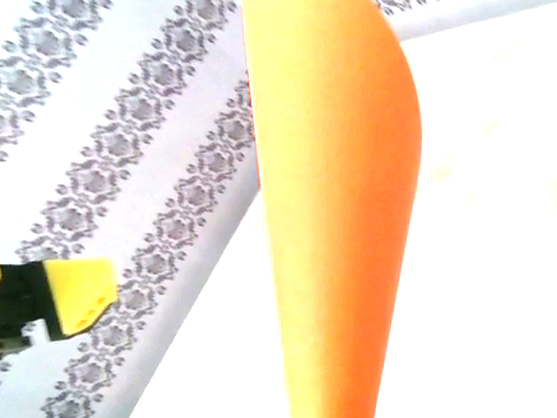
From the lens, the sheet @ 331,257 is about 57 mm away.
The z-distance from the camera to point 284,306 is 60 mm.
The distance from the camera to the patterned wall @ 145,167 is 732 mm.
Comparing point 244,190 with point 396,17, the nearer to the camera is point 396,17.
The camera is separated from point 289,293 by 59 mm.
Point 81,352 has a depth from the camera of 706 mm.
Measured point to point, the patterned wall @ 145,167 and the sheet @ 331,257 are 705 mm apart.
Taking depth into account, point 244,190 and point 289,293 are 743 mm apart.
